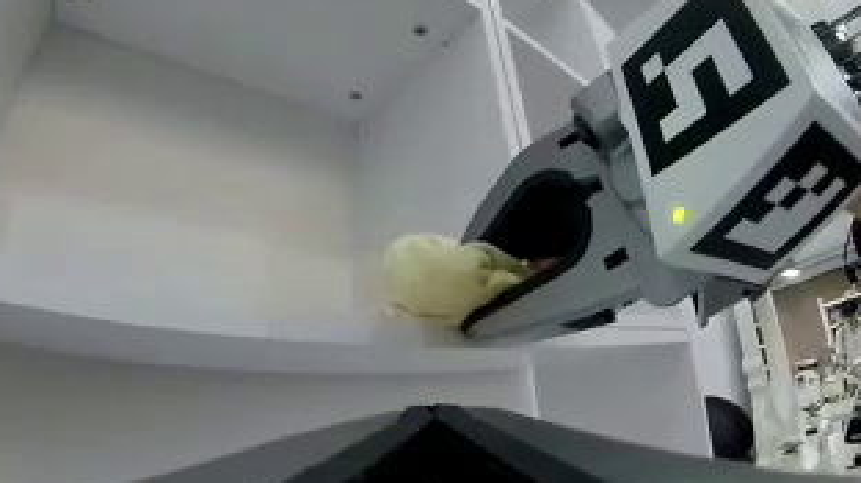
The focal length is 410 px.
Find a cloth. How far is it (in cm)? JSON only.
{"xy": [434, 280], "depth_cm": 20.3}
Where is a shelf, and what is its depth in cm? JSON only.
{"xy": [144, 202], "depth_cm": 35.0}
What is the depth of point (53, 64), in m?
0.325
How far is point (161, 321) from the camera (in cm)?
12.9
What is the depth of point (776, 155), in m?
0.087
